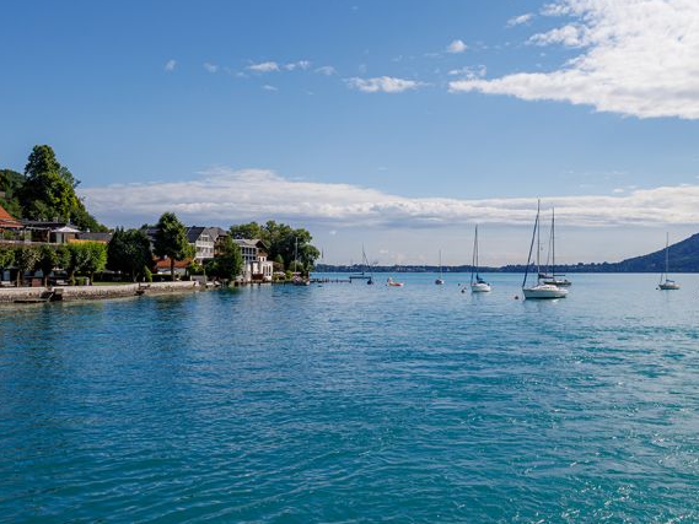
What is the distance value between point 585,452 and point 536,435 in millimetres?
2063

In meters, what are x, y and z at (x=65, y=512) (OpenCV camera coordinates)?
(-6.13, 5.39, 13.80)

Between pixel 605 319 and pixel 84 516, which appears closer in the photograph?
pixel 84 516

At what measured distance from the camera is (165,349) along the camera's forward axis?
40550mm

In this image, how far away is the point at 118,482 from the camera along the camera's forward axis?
15.7 m

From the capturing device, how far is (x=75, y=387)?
27.3m

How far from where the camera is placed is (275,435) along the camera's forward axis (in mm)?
20488

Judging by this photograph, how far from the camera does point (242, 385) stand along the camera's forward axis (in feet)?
94.5

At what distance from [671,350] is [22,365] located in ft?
130

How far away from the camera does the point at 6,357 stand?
3440cm

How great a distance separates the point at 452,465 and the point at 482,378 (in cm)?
1408

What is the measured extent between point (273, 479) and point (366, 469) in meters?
2.58

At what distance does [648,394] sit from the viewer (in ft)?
89.8

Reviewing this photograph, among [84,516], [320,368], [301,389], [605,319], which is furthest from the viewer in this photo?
[605,319]

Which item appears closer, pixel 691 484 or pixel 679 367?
pixel 691 484

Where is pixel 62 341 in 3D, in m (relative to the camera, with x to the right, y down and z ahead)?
(-19.16, 5.30, 41.79)

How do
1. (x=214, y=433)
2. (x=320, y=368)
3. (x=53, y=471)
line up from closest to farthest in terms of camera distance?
1. (x=53, y=471)
2. (x=214, y=433)
3. (x=320, y=368)

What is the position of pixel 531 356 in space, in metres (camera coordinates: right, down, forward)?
(11.03, 5.73, 39.35)

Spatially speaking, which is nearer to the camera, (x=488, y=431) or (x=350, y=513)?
(x=350, y=513)

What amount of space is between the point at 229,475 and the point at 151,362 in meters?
20.2

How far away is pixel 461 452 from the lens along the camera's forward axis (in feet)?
62.2

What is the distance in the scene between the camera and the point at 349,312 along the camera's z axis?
79.1 meters

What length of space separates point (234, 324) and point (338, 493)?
4423 cm
